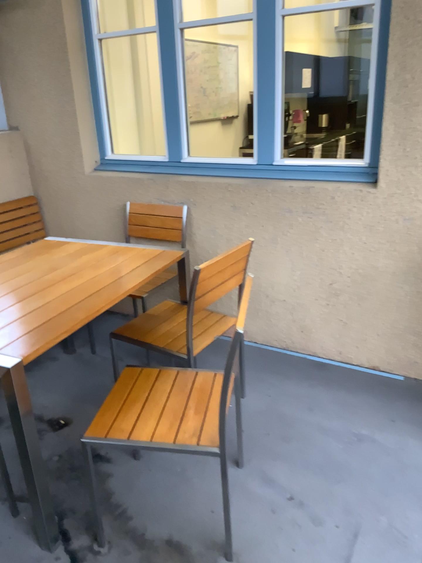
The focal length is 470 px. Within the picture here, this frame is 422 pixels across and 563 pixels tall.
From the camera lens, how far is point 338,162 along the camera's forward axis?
2547mm

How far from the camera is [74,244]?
98.8 inches

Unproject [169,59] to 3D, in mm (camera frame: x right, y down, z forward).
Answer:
(-251, -1329, 2902)

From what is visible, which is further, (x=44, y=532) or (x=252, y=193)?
(x=252, y=193)

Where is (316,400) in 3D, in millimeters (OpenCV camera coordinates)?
(534, 626, 2363)

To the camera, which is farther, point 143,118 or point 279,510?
point 143,118

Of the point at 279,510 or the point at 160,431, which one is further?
the point at 279,510

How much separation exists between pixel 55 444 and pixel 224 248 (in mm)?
1407

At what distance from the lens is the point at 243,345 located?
2.94 meters

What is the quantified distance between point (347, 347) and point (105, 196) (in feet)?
5.98

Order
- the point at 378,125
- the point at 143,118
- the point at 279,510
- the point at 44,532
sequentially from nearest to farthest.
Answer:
the point at 44,532 → the point at 279,510 → the point at 378,125 → the point at 143,118

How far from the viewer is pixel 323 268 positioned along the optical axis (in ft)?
8.37

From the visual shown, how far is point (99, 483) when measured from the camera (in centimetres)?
190

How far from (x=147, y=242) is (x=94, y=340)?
2.41 ft

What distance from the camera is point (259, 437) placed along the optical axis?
2119 millimetres

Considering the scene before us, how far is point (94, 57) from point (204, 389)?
239 centimetres

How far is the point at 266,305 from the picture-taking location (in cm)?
282

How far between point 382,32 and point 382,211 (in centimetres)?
80

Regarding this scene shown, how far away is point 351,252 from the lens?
244 centimetres

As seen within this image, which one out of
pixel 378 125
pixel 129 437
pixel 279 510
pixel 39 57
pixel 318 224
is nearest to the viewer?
pixel 129 437

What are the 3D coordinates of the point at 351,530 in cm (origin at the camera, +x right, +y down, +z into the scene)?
(50, 89, 165)

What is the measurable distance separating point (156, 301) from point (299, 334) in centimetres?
100

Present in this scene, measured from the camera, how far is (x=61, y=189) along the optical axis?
336 centimetres
